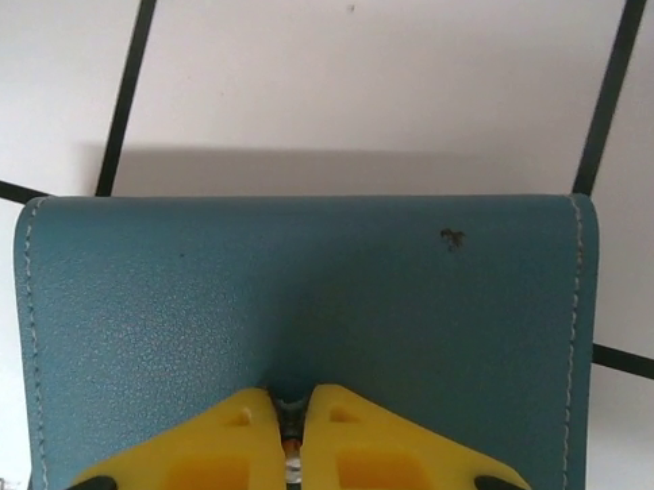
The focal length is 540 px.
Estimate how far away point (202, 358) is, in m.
0.097
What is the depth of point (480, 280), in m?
0.092
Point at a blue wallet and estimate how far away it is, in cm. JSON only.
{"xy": [445, 307], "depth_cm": 9.3}
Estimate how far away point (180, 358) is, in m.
0.098
